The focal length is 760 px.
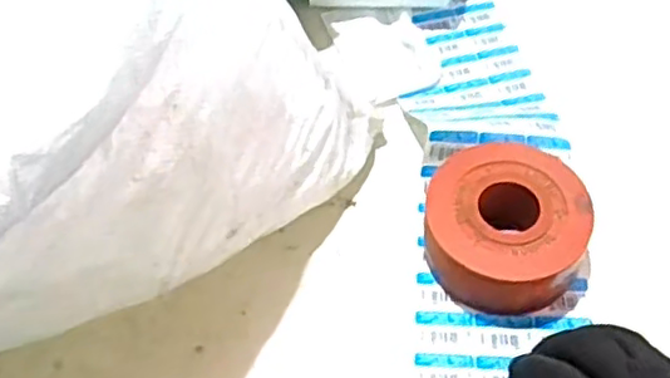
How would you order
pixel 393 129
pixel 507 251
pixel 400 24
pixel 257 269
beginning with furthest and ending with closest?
pixel 400 24, pixel 393 129, pixel 257 269, pixel 507 251

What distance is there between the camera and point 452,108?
21.64 inches

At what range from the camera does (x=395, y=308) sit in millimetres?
465

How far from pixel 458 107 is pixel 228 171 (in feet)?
0.700

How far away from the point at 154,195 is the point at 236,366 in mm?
137

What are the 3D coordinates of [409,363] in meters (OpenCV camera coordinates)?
(0.044, 0.101, 0.443)

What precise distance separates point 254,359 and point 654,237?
0.265 meters

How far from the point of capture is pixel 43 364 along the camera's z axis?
45.6cm

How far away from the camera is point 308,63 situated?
47.8 centimetres

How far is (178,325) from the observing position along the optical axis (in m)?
0.470

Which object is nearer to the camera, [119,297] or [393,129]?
[119,297]

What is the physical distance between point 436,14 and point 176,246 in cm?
31.8

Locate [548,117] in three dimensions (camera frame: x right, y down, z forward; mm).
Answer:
(156, -52, 548)

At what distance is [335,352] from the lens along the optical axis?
453 millimetres

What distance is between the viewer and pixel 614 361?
385 millimetres

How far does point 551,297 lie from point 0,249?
30.3 cm

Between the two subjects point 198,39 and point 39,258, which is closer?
point 39,258

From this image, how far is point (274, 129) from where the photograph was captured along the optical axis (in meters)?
0.436

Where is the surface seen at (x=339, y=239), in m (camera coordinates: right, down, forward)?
(0.003, 0.033, 0.497)

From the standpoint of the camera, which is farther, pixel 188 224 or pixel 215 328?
pixel 215 328

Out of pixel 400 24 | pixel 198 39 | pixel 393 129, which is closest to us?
pixel 198 39

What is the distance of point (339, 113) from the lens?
0.501 m

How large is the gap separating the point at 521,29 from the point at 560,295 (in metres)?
0.243
